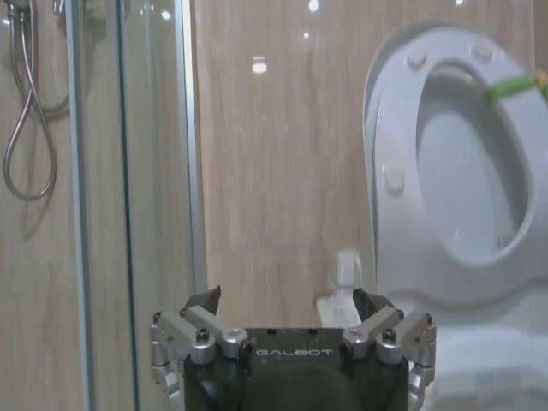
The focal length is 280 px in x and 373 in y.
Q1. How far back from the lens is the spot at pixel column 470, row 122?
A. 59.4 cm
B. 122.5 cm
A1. A

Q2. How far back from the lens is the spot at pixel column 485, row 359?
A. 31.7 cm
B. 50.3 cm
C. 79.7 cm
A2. B

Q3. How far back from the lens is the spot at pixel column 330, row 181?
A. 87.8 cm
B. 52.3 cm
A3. A

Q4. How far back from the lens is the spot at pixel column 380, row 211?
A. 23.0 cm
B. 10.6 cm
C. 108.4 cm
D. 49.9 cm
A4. D

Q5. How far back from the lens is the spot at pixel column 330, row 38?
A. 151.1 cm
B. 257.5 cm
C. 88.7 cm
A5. C

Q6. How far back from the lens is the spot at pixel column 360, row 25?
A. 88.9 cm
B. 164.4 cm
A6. A

